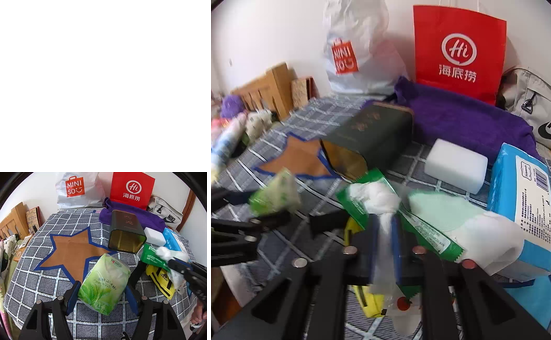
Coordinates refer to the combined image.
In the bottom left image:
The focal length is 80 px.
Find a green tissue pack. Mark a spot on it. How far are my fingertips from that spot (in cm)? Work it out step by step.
Where the fingertips would meet: at (102, 282), depth ≈ 13.1 cm
Green tissue pack: at (104, 282), depth ≈ 10.0 cm
Ahead = object depth - fingertip depth = 10.0 - 13.1 = -3.1 cm
Right of the fingertips ≈ 0.4 cm
Down from the fingertips ≈ -0.9 cm
Total distance = √(ahead² + right² + down²) = √((-3.1)² + 0.4² + (-0.9)²) = 3.3 cm
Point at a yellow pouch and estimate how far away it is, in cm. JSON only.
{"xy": [161, 279], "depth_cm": 14.2}
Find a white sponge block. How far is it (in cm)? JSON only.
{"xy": [154, 236], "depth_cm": 20.8}
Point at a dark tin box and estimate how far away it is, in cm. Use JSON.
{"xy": [126, 232], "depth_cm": 14.4}
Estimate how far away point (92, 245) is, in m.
0.192
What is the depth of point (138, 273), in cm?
15.5
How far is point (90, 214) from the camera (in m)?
0.284
